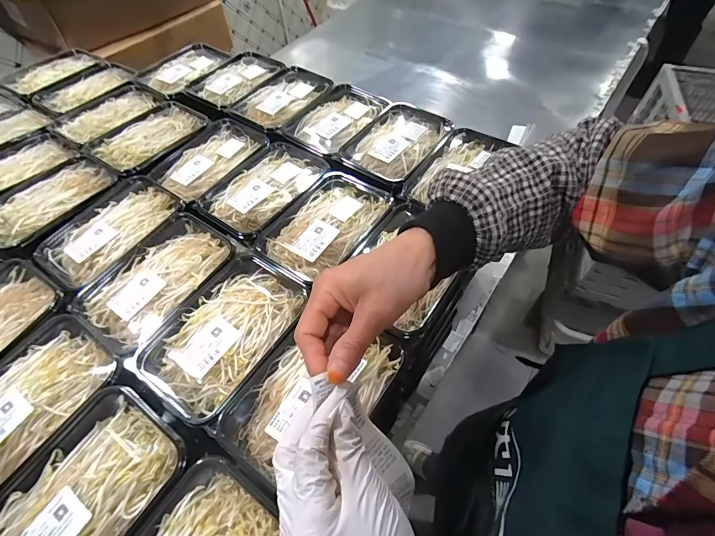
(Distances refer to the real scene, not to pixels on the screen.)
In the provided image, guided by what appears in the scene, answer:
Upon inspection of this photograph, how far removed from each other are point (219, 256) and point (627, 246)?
1.416ft

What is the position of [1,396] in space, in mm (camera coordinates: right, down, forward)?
(-372, 134, 377)

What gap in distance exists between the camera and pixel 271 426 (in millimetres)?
342

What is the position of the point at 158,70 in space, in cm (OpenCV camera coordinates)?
(-42.3, -42.0, 76.8)

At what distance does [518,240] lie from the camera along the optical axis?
1.053 feet

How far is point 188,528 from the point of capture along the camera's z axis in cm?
30.8

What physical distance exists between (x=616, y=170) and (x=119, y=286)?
53.2 centimetres

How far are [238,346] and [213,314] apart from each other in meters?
0.051

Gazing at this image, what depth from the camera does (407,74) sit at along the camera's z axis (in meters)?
1.423

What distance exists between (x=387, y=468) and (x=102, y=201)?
1.804 feet

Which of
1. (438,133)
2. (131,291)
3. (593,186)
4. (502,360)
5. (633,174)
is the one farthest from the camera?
(502,360)

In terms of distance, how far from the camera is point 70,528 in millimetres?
304

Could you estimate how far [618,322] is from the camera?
27.1cm

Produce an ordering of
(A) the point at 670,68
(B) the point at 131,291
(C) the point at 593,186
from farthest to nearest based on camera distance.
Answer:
(A) the point at 670,68
(B) the point at 131,291
(C) the point at 593,186

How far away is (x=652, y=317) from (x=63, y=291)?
0.599m

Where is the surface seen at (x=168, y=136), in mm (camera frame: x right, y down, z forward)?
(-329, -229, 628)

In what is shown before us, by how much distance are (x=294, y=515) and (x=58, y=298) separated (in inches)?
16.62

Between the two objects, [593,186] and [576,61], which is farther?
[576,61]

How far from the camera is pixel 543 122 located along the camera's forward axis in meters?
1.353

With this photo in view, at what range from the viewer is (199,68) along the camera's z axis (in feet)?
2.558

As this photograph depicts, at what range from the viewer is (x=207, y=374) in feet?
1.241

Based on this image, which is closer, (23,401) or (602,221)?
(602,221)

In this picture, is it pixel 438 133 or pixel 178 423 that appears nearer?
pixel 178 423
